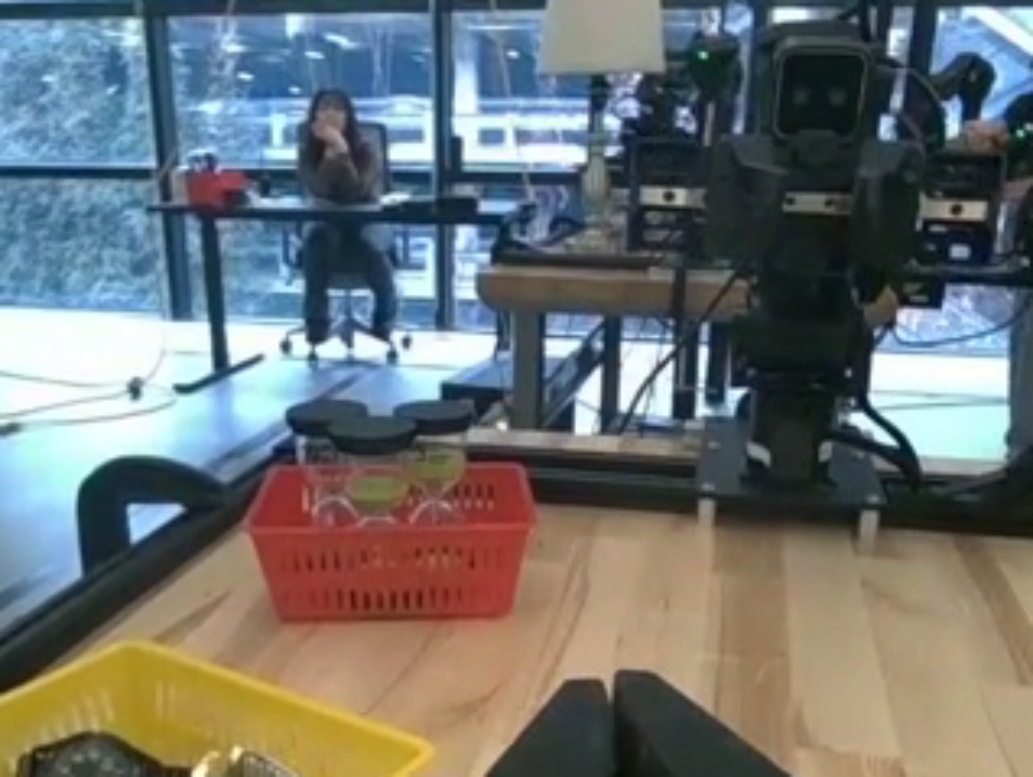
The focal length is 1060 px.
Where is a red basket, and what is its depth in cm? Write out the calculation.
Position in the image: (417, 570)
Endpoints: (255, 543), (528, 539)
Span in the image = √((528 - 255)² + (543 - 539)²) = 273 px
Physical span ≈ 14.1 cm
Distance = focal length · physical span / span in the image = 1060 · 14.1 / 273 = 54.7 cm
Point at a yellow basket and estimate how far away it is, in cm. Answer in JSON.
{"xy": [141, 690], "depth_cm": 41.4}
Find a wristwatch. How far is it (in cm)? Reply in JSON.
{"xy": [82, 772], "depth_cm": 35.8}
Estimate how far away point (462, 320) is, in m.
4.682
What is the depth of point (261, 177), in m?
4.455
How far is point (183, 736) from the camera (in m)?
0.409
